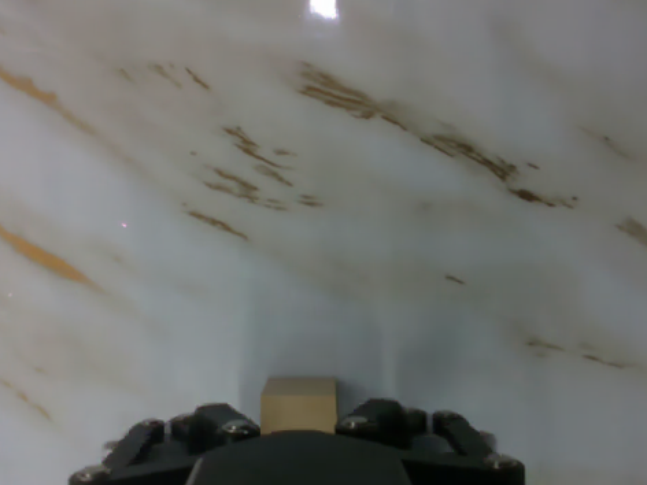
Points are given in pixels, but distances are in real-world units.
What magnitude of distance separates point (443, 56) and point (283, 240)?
104 millimetres

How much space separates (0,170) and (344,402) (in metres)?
0.18

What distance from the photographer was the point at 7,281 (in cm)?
27.2

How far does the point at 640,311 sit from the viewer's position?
10.50 inches

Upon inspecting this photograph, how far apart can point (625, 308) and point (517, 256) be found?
5.0cm

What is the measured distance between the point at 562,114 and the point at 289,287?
0.450 ft

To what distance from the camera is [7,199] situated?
0.27 metres

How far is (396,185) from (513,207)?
50 millimetres

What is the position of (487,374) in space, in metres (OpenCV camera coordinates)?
(0.070, 0.057, 0.269)

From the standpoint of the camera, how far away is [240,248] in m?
0.27

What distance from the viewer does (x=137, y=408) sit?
0.896 feet

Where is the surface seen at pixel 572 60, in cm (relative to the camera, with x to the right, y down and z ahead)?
(10.4, -7.6, 26.4)

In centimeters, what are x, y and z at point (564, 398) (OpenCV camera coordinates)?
(10.3, 6.6, 26.9)

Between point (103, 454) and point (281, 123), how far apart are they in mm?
166

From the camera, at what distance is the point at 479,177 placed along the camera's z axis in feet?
0.87

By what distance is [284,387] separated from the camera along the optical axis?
25.5 centimetres

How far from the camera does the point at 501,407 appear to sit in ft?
0.89

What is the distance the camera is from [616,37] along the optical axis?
26.3 cm
